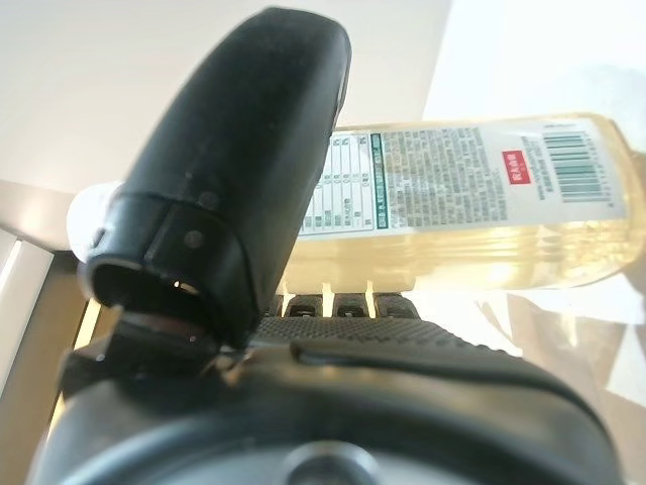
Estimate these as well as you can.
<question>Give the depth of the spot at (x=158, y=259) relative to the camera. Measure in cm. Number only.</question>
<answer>5.1</answer>
